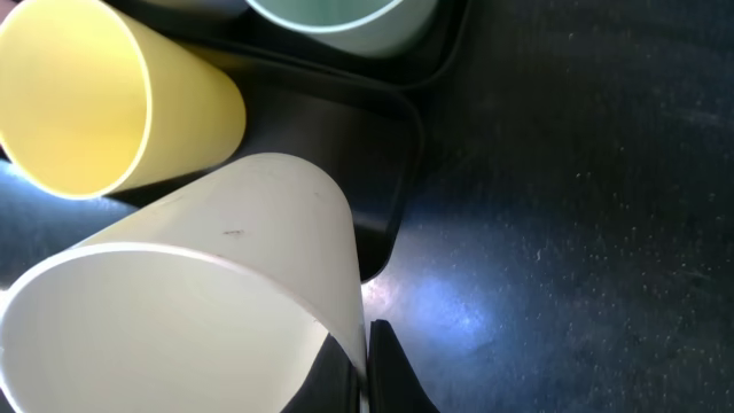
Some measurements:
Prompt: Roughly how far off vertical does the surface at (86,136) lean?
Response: 14 degrees

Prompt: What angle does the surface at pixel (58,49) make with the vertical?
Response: 8 degrees

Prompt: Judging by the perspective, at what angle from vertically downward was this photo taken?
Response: 15 degrees

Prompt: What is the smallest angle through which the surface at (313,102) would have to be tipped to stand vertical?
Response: 88 degrees

